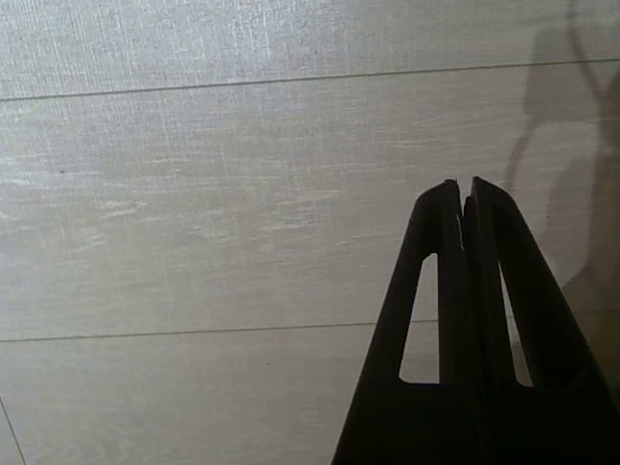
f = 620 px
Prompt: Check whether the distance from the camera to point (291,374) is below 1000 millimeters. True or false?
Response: true

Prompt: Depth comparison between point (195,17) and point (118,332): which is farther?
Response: point (118,332)

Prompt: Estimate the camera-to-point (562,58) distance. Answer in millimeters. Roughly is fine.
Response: 399 millimeters

